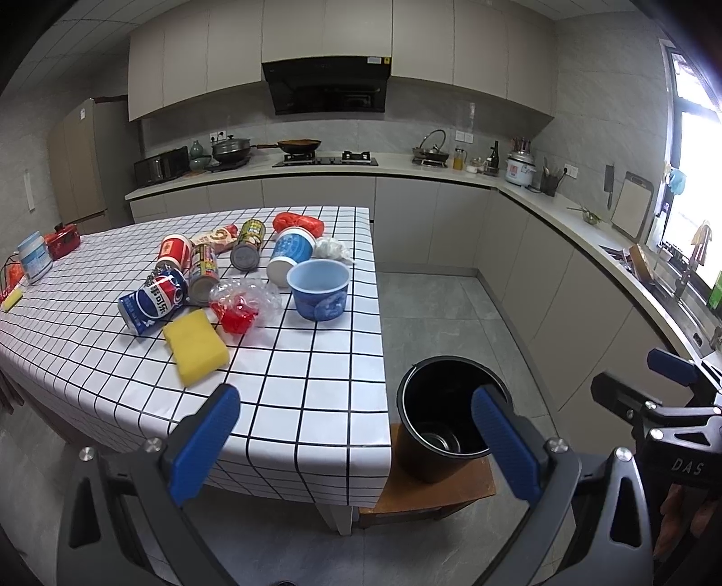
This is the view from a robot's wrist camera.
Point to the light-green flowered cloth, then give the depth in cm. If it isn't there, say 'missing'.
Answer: missing
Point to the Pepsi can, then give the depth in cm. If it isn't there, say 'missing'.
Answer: column 152, row 301, 30.5cm
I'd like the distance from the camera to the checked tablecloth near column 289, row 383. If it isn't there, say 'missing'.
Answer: approx. 27.3cm
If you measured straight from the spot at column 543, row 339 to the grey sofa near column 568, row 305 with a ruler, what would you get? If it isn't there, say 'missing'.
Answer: missing
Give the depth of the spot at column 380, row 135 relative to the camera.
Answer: approx. 192.4cm
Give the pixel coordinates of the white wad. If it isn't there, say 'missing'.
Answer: column 333, row 249
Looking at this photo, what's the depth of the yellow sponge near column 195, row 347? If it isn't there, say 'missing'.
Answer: approx. 27.2cm
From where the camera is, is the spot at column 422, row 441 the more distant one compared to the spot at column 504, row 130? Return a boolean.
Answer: false
